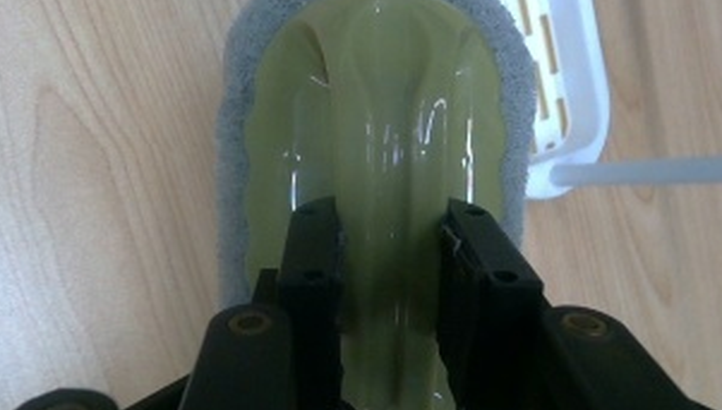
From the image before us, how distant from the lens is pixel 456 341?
0.086m

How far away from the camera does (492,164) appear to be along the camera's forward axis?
0.118m

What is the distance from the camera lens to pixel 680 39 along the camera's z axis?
0.808 feet

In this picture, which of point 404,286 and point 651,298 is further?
point 651,298

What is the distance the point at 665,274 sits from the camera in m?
0.248

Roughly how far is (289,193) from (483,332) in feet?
0.158

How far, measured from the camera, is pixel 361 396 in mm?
99

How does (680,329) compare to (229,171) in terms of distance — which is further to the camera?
(680,329)

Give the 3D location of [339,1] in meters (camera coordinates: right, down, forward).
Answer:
(-0.004, -0.038, 0.098)

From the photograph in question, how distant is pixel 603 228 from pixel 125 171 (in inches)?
7.60

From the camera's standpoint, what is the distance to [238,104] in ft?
0.359

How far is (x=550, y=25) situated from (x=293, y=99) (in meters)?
0.151

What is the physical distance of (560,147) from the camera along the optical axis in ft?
0.695

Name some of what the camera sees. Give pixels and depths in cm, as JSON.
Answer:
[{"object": "white rack", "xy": [550, 65], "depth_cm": 21.2}]

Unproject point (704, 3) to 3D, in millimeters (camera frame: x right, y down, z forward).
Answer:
(159, -94, 252)

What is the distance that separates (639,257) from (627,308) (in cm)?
2.3

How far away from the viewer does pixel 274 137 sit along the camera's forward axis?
0.104 metres

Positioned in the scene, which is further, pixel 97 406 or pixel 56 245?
pixel 56 245
